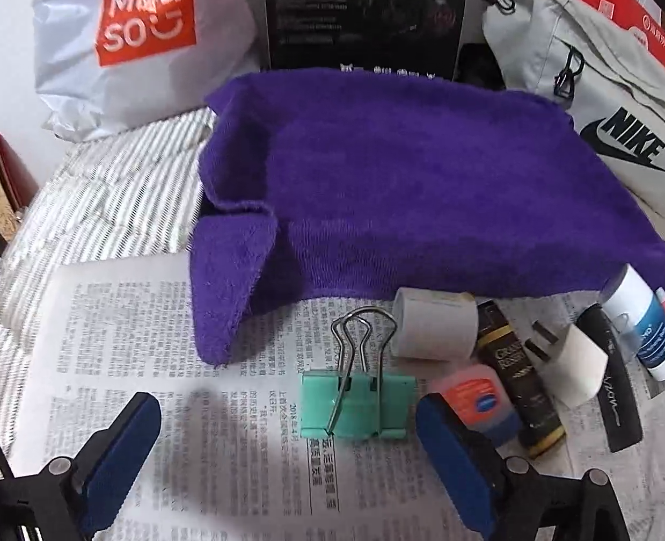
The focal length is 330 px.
1. Check: the spot at pixel (185,138) nearer than 60 cm to camera?
A. No
B. Yes
B.
2. How far away from the viewer does the spot at pixel (435,375) sit?
A. 19 cm
B. 13 cm
B.
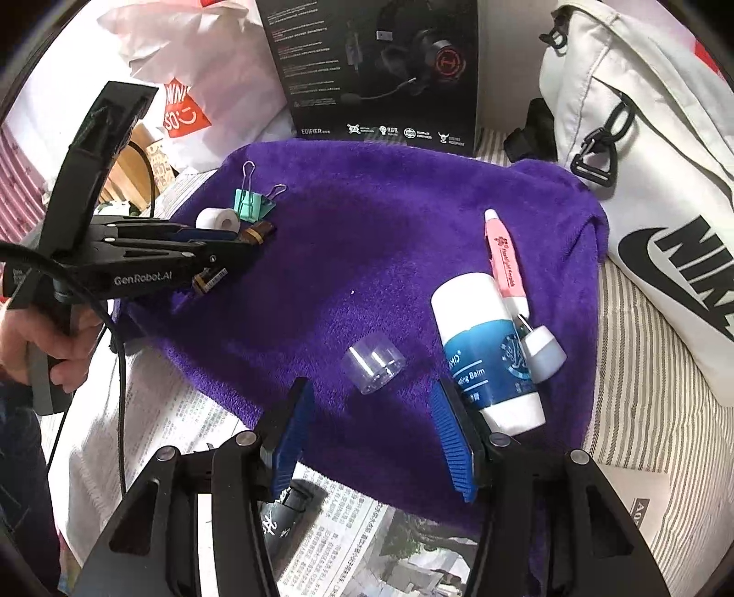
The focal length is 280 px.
3. Check: the spot at pixel (464,310) nearer than 8 cm to camera?
A. Yes
B. No
B.
4. How far away from the viewer does the spot at pixel (456,238) sit?
A. 18 cm
B. 10 cm
C. 34 cm
A.
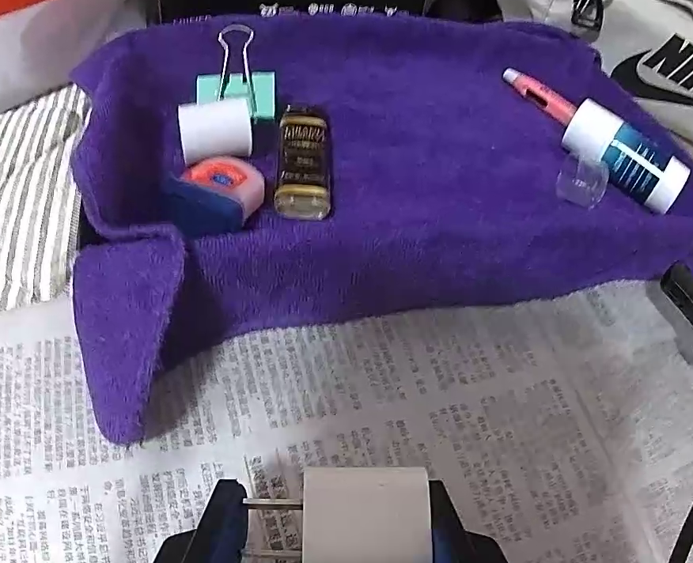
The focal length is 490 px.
5. Check: the spot at pixel (131,422) nearer than 6.8 cm to camera?
A. Yes
B. No
B.
6. How far away from the viewer does the spot at pixel (476,289) sit?
A. 18 cm
B. 30 cm
C. 11 cm
D. 51 cm
A.
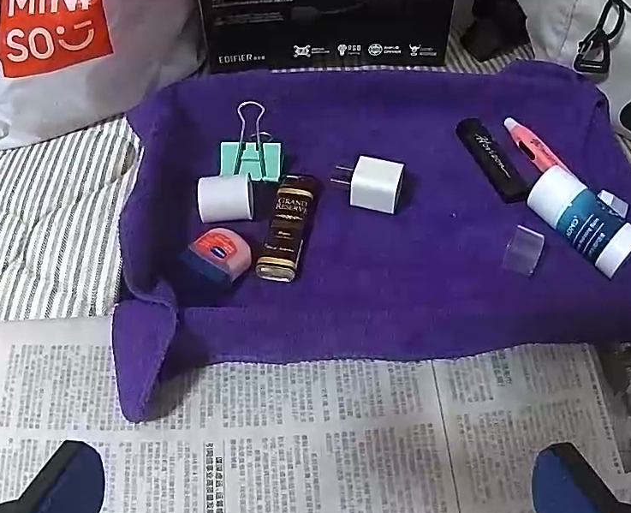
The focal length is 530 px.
7. Check: the spot at pixel (87,331) nearer than 60 cm to camera?
A. No
B. Yes
B.
8. How far away from the viewer does the spot at pixel (488,118) sit?
A. 82 cm
B. 39 cm
B.
